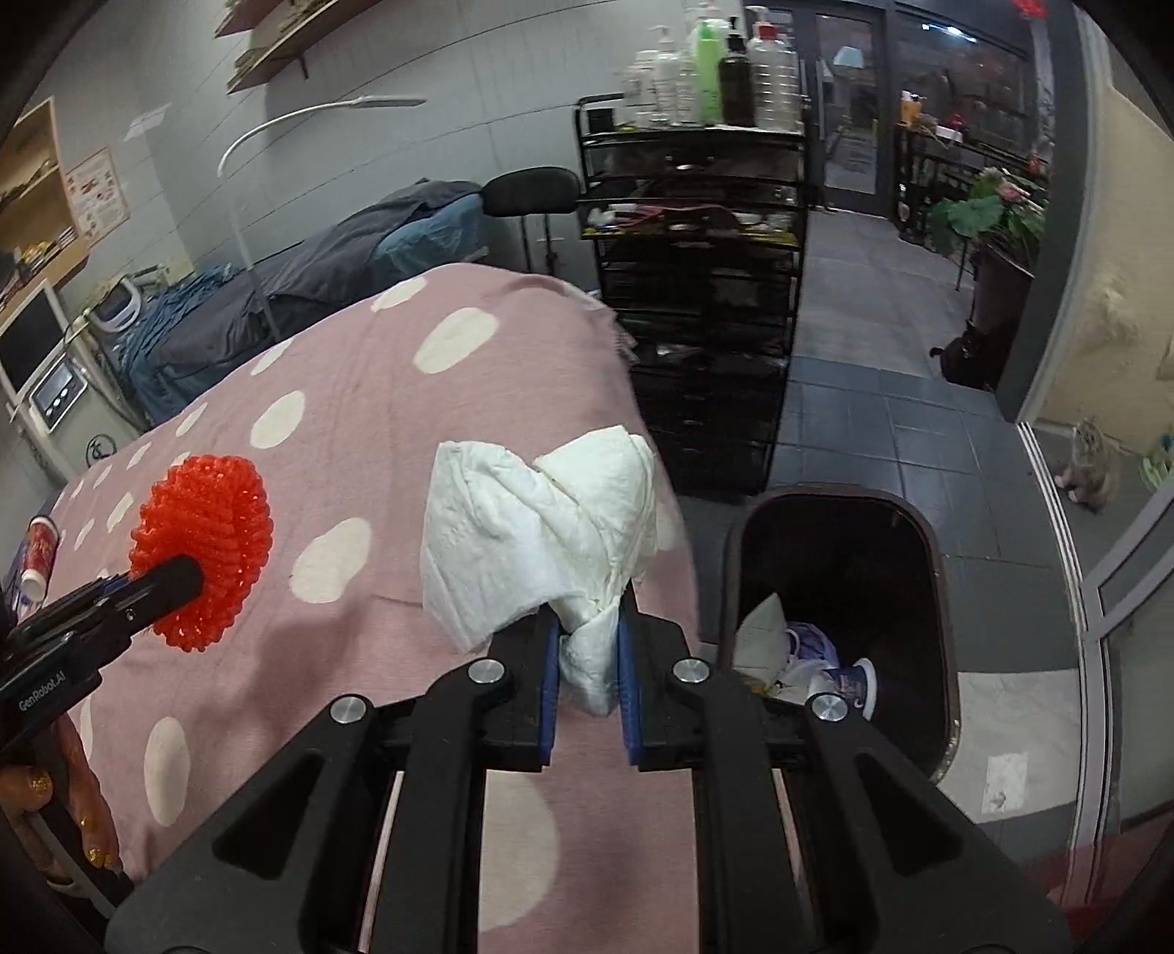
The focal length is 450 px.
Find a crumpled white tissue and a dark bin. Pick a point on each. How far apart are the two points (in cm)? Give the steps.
Crumpled white tissue: pixel (538, 528), depth ~ 10.2 cm
Dark bin: pixel (843, 587), depth ~ 48.6 cm
Offset across the image ~ 35.1 cm
Depth offset = 48.6 - 10.2 = 38.4 cm
Distance = sqrt(offset across the image**2 + depth offset**2) = sqrt(35.1**2 + 38.4**2) = 52.0 cm
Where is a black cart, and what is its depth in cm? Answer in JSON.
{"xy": [698, 307], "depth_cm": 70.8}
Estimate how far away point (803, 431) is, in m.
1.178
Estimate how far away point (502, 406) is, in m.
0.265
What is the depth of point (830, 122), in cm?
252.7
